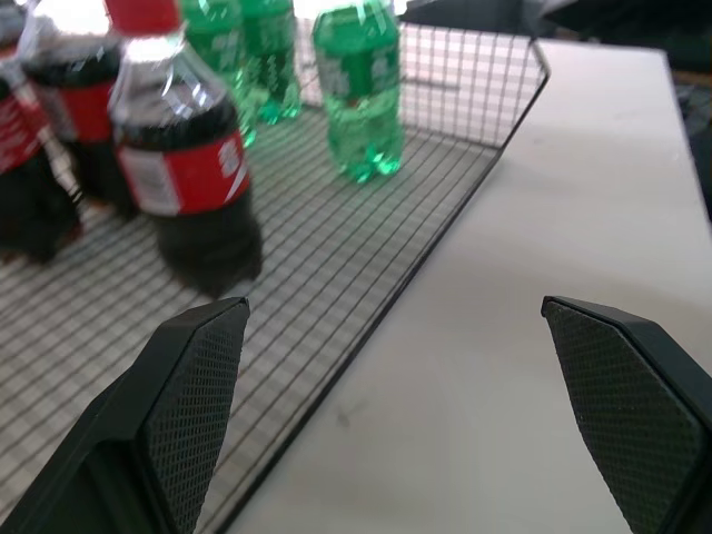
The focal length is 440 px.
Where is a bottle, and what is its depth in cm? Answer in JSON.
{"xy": [354, 36], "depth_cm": 28.2}
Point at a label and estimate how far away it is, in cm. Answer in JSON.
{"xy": [194, 180], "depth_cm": 20.7}
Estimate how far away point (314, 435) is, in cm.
20.0
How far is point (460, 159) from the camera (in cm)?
37.6
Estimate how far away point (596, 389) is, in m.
0.081
